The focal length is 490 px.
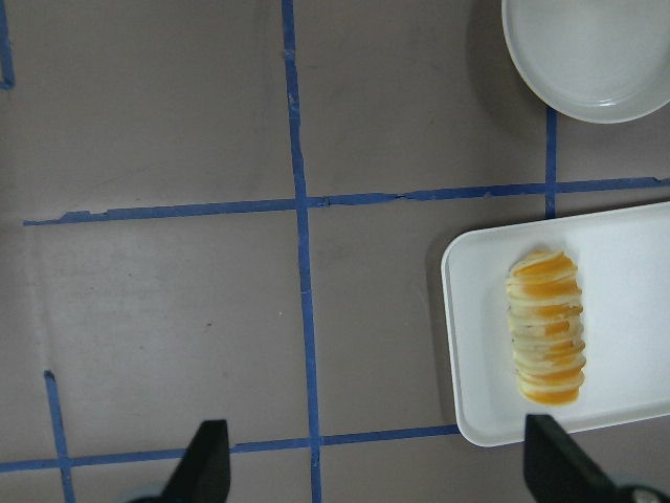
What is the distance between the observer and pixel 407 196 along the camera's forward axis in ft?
1.48

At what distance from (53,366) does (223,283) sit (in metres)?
0.18

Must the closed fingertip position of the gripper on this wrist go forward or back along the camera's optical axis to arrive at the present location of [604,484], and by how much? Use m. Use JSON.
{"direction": "back", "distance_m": 0.050}

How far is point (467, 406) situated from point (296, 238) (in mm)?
240

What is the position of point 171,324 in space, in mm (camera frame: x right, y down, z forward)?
(-154, 66, 455)

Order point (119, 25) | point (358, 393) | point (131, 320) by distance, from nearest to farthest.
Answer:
point (119, 25) < point (131, 320) < point (358, 393)

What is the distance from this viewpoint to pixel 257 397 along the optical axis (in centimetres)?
47.4

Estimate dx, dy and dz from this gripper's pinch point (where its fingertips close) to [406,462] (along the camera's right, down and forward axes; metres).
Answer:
(0.060, 0.157, 0.338)

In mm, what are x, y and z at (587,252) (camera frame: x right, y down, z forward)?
(244, -1, 471)

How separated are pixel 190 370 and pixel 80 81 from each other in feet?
0.90

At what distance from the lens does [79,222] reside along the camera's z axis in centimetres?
43.3

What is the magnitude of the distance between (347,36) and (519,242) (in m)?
0.25

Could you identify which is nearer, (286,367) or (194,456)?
(194,456)

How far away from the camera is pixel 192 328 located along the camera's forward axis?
1.500 feet

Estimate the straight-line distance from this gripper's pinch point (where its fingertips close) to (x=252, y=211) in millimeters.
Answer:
311

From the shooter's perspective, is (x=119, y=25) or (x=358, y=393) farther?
(x=358, y=393)

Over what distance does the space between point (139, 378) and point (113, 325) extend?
57 mm

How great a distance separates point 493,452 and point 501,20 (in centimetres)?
41.9

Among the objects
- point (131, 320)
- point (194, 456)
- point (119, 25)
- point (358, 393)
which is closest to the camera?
point (194, 456)

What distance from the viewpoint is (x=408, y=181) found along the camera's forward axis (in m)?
0.45

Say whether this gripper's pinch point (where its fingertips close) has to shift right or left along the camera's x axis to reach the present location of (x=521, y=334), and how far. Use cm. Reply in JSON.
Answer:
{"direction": "right", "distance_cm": 16.0}

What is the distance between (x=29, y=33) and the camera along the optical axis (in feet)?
1.33

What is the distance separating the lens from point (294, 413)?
1.573 ft

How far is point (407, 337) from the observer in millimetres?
475

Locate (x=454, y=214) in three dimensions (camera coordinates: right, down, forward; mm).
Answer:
(111, -37, 458)

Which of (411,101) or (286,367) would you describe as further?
(286,367)

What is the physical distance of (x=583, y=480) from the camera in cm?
11.0
